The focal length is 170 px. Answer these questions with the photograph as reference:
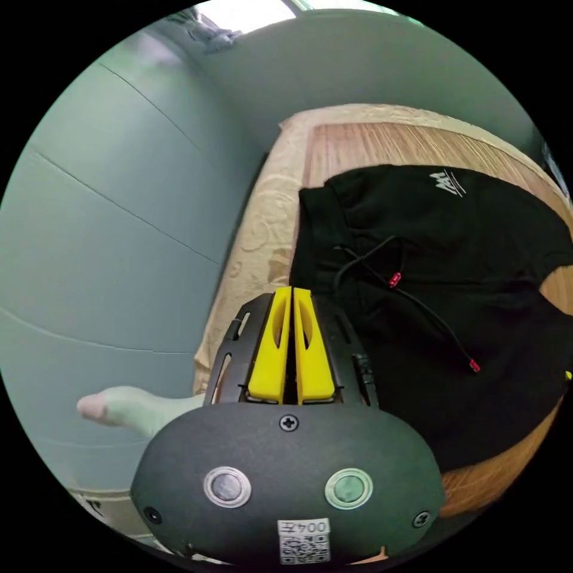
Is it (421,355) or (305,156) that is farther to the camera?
(305,156)

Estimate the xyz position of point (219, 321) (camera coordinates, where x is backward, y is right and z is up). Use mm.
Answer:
(-254, -111, -47)

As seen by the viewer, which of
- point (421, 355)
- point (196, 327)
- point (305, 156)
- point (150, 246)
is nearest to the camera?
point (421, 355)

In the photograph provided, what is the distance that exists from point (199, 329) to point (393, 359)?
1.112 meters

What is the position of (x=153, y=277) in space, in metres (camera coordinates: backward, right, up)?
(-0.680, -0.682, 0.071)

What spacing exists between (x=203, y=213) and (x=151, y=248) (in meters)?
0.409

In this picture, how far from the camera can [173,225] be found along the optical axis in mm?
745

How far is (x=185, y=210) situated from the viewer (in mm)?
794

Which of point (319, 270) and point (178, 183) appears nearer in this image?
point (319, 270)

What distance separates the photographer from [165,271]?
74.2 centimetres

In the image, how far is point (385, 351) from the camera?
0.531 ft

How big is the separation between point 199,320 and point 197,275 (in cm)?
29.2

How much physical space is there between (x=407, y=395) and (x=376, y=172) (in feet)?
1.190

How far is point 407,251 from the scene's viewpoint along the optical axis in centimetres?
19.0

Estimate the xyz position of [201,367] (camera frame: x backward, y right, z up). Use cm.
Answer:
(-25.5, -15.5, -13.3)

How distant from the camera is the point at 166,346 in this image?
2.510 feet

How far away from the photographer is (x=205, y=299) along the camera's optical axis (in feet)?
3.378

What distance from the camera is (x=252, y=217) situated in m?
0.295

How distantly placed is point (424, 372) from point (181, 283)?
41.54 inches

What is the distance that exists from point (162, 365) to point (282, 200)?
40.29 inches

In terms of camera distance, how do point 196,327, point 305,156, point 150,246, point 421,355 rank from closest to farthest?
point 421,355, point 305,156, point 150,246, point 196,327

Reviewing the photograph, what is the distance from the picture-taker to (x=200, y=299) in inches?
39.08

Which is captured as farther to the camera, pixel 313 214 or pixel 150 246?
pixel 150 246
